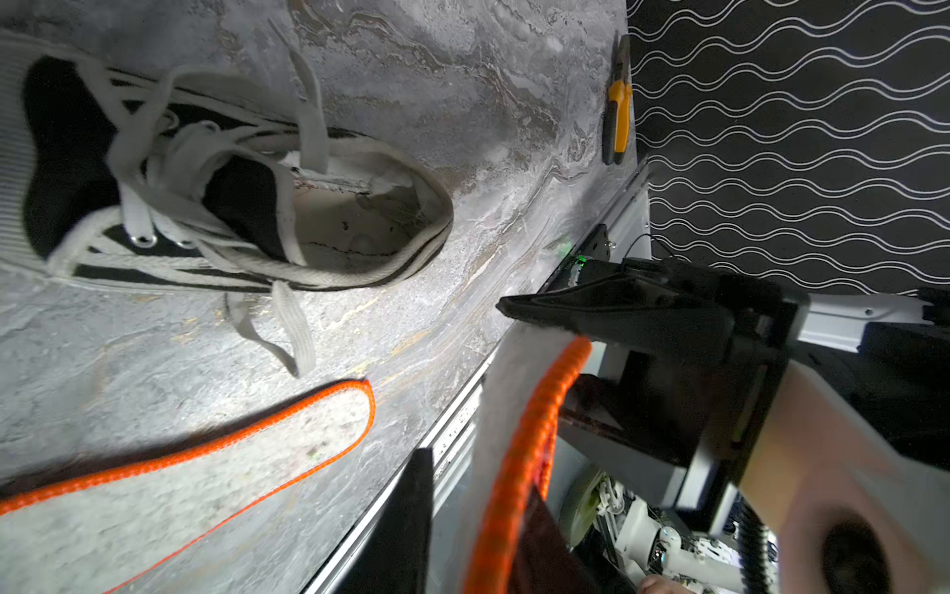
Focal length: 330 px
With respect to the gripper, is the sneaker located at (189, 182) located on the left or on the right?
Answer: Left
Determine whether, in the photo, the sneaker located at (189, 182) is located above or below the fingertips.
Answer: Above
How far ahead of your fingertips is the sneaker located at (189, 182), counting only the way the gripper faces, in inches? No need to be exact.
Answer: 3 in
